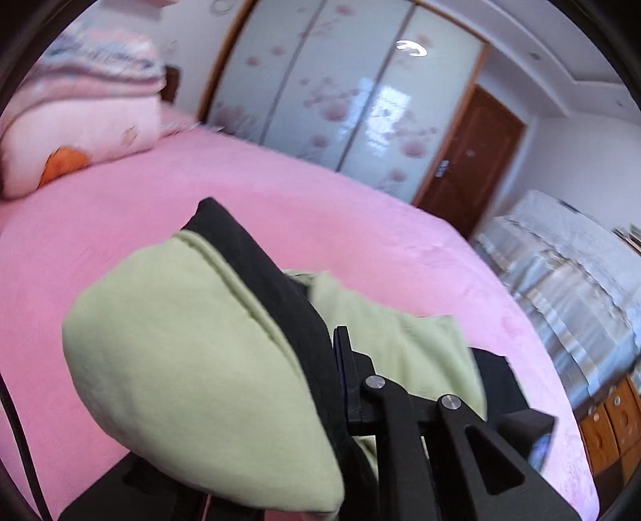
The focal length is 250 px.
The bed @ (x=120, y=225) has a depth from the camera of 0.3 meters.
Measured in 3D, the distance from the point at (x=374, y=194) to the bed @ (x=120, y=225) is 1.1 meters.
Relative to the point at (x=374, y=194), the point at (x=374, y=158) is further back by 0.6 meters.
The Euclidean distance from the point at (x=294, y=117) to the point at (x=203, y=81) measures 0.9 meters.
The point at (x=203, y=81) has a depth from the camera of 1.5 meters.
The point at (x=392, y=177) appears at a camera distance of 1.9 meters.
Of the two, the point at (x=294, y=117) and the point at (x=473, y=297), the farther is the point at (x=294, y=117).
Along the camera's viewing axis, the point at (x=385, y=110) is 1.6 meters out.
